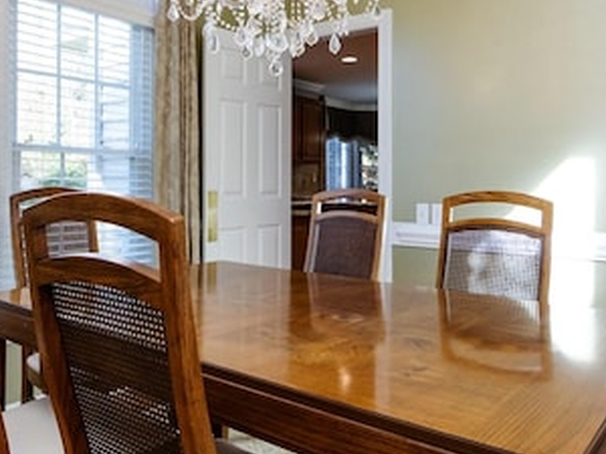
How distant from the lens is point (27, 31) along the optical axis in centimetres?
264

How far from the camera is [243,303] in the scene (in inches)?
69.1

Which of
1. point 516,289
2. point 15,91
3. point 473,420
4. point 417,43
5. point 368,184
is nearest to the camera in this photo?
point 473,420

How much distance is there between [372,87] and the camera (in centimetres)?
747

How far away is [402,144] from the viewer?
136 inches

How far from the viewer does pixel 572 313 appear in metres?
1.73

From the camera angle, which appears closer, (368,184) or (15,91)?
(15,91)

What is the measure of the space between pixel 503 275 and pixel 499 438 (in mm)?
1354

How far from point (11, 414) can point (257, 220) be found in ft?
7.47

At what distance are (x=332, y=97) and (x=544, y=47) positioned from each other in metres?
5.31

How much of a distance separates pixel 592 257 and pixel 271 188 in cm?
189

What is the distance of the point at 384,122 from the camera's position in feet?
11.5

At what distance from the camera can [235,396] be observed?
117 centimetres

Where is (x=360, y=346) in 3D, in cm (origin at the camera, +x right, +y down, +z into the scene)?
(12, 26, 136)

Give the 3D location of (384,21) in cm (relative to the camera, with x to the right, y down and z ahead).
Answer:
(48, -123, 343)

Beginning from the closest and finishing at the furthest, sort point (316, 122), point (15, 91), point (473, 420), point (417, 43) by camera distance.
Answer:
point (473, 420), point (15, 91), point (417, 43), point (316, 122)

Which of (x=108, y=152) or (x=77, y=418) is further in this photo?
(x=108, y=152)

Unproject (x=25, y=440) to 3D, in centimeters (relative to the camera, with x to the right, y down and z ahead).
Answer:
(-69, 53, 148)

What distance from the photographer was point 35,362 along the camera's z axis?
208 centimetres

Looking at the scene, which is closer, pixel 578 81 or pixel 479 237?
pixel 479 237

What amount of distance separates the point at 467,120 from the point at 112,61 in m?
1.95

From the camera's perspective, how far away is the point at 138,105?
10.5ft

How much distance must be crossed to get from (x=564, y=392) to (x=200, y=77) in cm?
283
